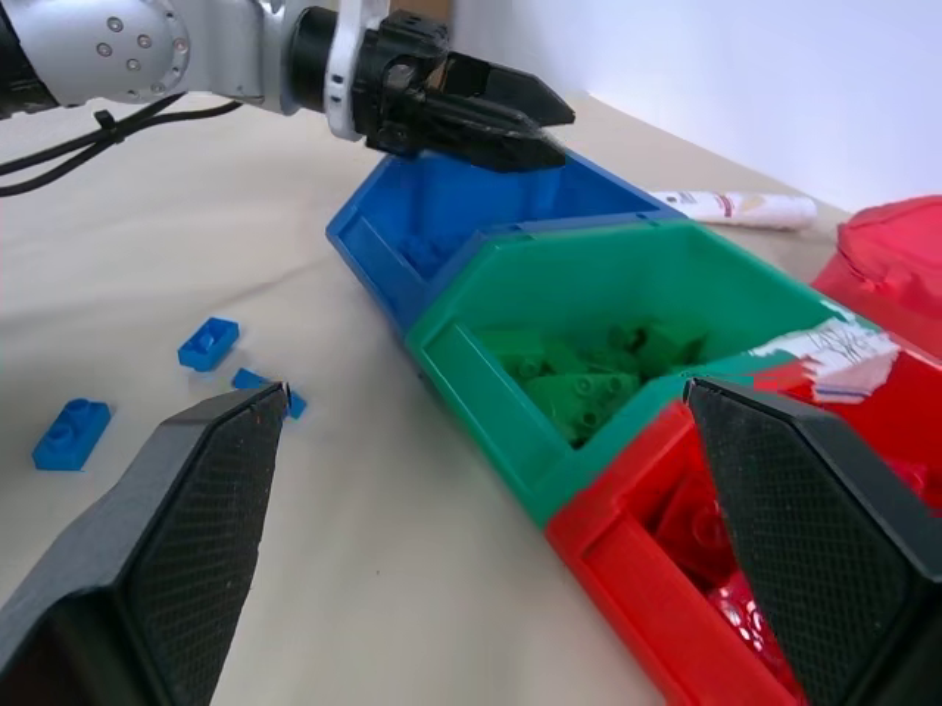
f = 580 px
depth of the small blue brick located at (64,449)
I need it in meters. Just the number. 0.224
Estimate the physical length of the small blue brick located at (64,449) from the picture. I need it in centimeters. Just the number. 3.0
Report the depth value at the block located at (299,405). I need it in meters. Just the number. 0.270
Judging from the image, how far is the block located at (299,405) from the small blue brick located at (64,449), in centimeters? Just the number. 9.3
